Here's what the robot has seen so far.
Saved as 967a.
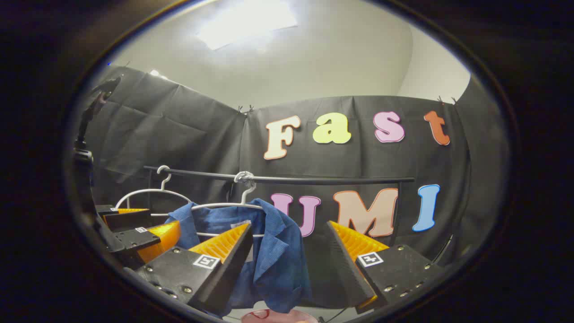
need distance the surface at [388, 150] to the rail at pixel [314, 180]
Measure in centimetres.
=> About 57.6 cm.
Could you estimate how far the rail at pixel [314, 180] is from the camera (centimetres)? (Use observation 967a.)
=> About 35.1 cm.
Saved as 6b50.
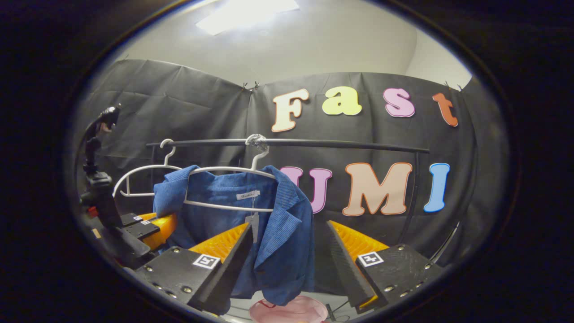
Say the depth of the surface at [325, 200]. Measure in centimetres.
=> About 69.8 cm.
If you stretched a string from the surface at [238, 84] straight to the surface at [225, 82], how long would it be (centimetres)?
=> About 29.5 cm.
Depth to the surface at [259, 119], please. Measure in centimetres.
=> About 101.1 cm.
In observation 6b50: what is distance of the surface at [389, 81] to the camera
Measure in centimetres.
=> About 58.7 cm.
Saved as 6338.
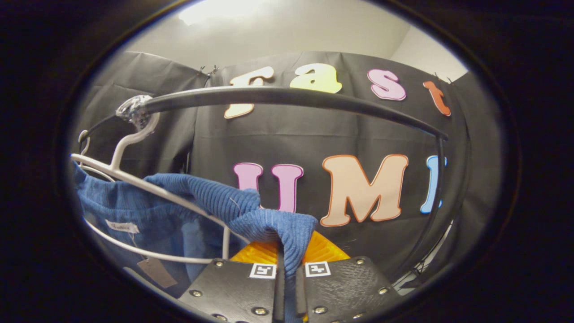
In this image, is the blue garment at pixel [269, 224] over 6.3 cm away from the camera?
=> Yes.
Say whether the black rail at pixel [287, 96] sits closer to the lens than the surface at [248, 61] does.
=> Yes.
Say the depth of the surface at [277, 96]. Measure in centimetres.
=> About 10.6 cm.
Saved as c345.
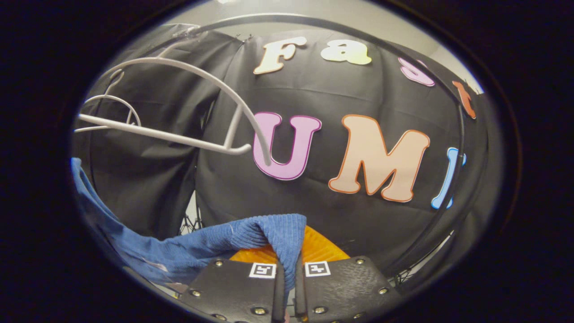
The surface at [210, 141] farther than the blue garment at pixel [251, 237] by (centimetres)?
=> About 58.8 cm.
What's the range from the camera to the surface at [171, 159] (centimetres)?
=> About 53.4 cm.
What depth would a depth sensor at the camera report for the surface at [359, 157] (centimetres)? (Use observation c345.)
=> About 42.4 cm.
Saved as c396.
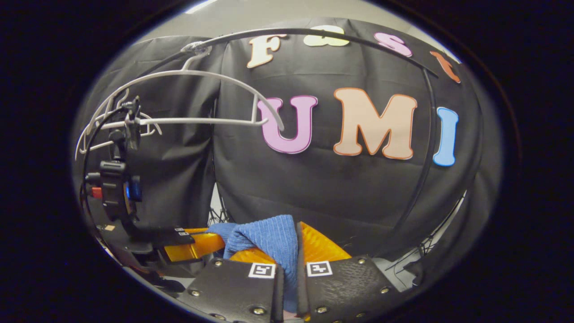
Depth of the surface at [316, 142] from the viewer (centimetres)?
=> About 56.7 cm.
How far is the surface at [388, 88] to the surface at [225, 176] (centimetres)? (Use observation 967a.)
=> About 127.6 cm.
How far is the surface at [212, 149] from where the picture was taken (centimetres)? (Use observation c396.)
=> About 81.6 cm.
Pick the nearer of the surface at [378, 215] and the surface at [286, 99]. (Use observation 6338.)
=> The surface at [286, 99].
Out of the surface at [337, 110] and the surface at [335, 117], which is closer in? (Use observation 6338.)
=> The surface at [337, 110].
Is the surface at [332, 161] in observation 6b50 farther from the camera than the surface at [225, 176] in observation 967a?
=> Yes.
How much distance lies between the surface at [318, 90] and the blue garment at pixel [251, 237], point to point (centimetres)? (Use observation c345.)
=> About 55.6 cm.
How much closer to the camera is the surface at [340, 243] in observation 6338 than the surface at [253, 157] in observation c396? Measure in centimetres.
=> 25.1 cm.
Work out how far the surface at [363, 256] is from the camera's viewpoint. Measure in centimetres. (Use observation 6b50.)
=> About 6.4 cm.
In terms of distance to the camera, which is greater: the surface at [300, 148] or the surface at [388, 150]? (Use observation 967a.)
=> The surface at [300, 148].
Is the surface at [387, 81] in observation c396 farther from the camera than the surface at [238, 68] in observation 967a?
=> No.
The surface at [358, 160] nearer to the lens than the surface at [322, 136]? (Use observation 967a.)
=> Yes.
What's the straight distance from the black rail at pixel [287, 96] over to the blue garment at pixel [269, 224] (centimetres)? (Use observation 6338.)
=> About 11.5 cm.
